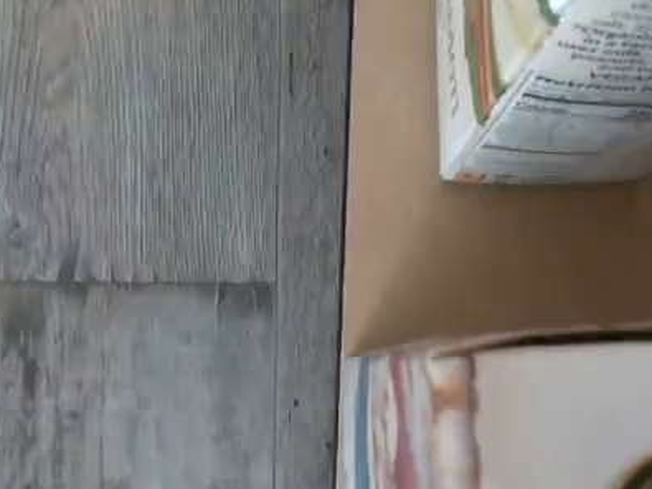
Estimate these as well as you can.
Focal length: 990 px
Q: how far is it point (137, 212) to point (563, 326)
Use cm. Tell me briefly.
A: As the crow flies, point (137, 212) to point (563, 326) is 17.8 centimetres.
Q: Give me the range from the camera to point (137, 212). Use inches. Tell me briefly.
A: The estimated depth of point (137, 212) from the camera is 15.7 inches.
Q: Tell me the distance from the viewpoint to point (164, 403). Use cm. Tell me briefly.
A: Relative to the camera, point (164, 403) sits at a depth of 38.8 centimetres.
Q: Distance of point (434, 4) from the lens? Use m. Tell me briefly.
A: In camera coordinates, point (434, 4) has a depth of 0.316 metres.
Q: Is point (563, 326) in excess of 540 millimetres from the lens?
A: no
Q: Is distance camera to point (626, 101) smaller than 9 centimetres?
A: no
